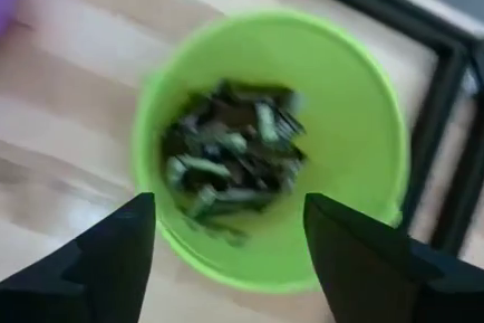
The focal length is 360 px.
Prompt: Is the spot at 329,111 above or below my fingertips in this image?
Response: Above.

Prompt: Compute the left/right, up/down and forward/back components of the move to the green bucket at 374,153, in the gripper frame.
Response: 91mm right, 22mm down, 107mm forward.

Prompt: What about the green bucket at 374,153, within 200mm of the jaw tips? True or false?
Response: True.

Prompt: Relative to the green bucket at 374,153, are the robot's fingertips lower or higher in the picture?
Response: Lower.

